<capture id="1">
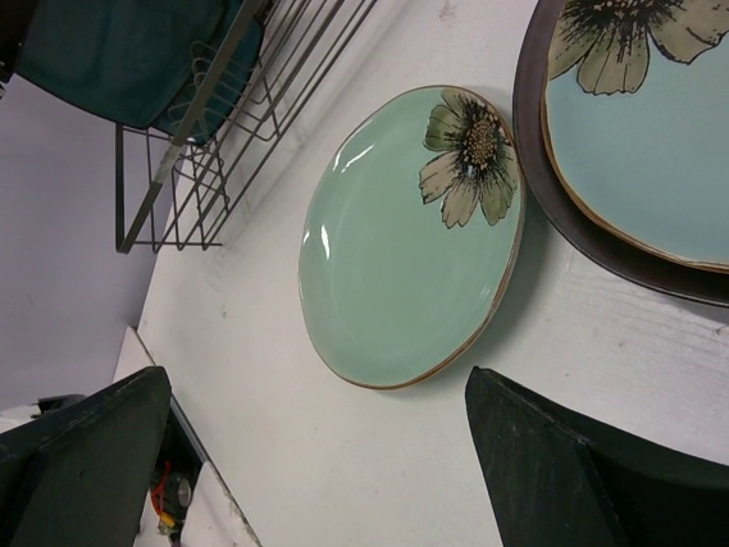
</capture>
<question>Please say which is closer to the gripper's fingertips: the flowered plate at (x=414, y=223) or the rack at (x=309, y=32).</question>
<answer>the flowered plate</answer>
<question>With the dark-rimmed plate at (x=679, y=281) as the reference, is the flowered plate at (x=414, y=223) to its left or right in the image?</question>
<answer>left</answer>
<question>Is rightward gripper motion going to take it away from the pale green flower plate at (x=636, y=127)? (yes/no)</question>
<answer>no</answer>
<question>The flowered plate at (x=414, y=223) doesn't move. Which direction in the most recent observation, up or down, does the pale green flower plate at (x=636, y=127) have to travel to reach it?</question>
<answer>down</answer>
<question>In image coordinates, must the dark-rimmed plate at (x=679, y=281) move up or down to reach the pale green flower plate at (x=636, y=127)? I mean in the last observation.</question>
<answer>up</answer>
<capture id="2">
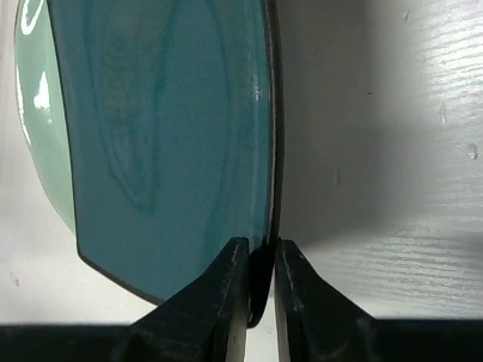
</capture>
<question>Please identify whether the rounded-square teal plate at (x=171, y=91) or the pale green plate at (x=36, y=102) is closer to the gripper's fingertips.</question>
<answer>the rounded-square teal plate</answer>
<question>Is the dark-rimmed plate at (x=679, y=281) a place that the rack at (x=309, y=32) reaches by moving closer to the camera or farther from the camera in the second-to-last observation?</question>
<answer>closer</answer>
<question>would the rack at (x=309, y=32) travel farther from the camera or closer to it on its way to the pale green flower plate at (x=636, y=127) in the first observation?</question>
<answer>closer</answer>
